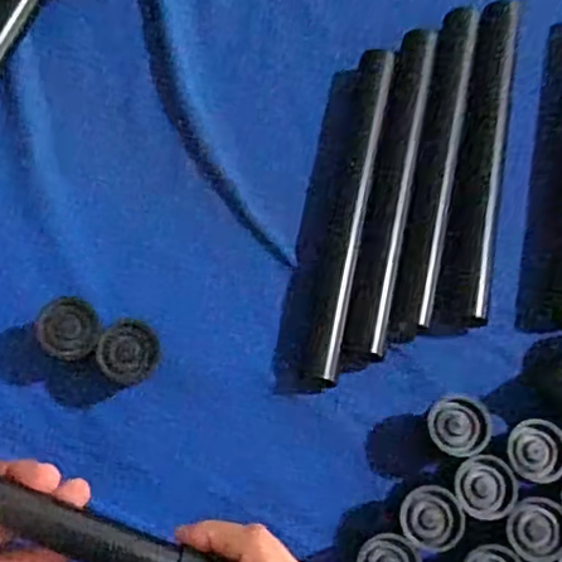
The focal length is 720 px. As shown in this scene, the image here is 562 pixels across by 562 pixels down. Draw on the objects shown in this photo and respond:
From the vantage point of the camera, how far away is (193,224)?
1.500ft

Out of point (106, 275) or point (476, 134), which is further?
point (476, 134)

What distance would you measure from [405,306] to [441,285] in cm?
2.7

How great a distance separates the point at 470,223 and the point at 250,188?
0.137 meters

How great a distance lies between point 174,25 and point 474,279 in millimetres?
253

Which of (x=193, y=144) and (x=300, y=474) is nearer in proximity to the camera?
(x=300, y=474)

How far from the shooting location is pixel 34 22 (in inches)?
18.23

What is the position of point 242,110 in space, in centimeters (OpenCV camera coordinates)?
(-2.7, -10.9, 48.6)

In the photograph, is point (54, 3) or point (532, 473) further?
point (54, 3)

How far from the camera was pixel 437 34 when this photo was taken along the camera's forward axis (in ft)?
1.655

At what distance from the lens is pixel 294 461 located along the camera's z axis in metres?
0.414

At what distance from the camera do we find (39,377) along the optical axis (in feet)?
1.346

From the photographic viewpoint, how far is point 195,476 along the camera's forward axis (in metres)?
0.405

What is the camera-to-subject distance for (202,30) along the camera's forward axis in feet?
1.640

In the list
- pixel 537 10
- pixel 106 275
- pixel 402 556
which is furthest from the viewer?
pixel 537 10

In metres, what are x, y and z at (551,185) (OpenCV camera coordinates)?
(0.172, -0.059, 0.502)

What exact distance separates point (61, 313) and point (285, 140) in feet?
0.618

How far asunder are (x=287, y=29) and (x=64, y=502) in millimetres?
342

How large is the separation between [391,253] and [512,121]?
0.124 meters

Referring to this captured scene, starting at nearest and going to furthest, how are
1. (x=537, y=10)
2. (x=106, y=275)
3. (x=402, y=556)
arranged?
(x=402, y=556)
(x=106, y=275)
(x=537, y=10)

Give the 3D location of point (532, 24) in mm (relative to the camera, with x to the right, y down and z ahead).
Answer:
(165, -169, 534)

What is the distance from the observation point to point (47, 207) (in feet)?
1.435

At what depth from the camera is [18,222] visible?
430 mm
